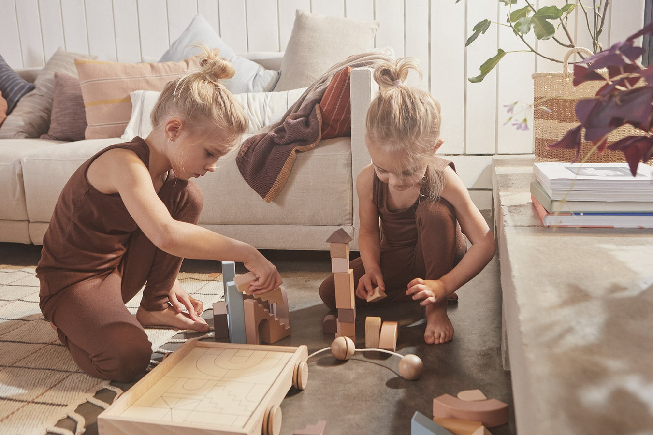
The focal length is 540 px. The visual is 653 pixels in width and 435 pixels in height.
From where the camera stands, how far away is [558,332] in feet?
1.78

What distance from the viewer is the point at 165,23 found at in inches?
121

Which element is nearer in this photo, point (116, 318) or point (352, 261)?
point (116, 318)

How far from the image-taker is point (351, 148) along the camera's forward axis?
175 centimetres

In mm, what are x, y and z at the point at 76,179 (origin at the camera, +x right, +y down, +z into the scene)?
(-578, -89, 1258)

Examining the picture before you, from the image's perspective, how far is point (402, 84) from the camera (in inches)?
51.3

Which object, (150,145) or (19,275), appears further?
(19,275)

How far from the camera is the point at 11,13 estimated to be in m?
3.27

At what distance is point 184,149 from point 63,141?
1.64 meters

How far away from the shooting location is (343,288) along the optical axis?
1.16 m

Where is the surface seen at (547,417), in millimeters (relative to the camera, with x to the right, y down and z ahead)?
(169, 153, 412)

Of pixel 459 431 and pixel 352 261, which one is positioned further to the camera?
pixel 352 261

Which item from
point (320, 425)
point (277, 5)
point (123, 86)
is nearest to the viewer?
point (320, 425)

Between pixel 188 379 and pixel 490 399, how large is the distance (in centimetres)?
54

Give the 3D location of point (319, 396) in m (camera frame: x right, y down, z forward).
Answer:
(-0.01, 0.33, 1.00)

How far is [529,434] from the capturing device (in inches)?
18.0

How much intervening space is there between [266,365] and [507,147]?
2.13 m

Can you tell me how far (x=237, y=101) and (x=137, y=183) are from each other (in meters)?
0.29

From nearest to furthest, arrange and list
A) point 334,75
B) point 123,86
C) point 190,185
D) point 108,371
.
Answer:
point 108,371, point 190,185, point 334,75, point 123,86

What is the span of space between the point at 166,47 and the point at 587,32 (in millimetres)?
2219

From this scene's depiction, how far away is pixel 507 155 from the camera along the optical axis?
2795 mm

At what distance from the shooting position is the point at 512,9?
8.85ft

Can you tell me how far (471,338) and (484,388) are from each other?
240mm
